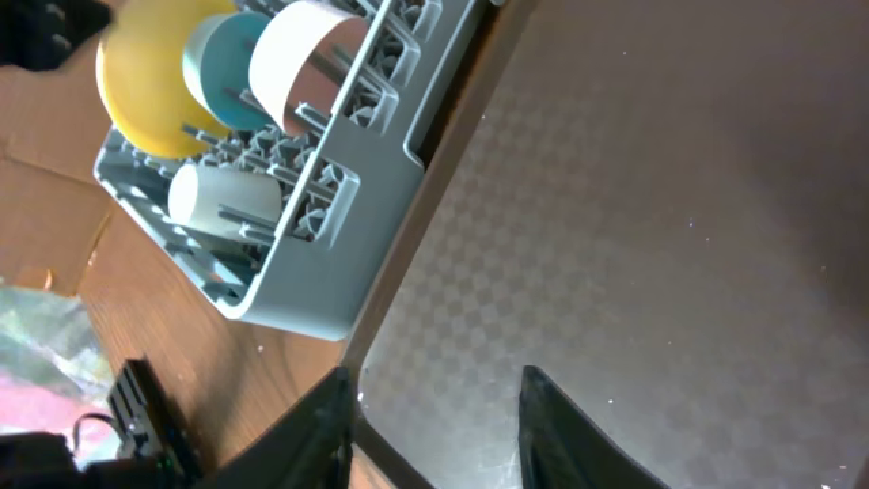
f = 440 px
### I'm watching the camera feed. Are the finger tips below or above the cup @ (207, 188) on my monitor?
In the shot, the finger tips are below the cup @ (207, 188).

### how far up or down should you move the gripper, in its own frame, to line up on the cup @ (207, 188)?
Move 1.9 in down.

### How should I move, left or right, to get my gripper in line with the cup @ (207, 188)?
Looks like left.

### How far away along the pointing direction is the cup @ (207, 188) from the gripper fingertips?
About 12.0 in along the axis.

